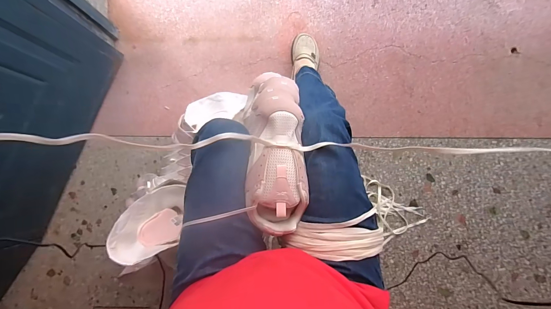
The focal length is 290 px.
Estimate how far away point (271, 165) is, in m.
0.479
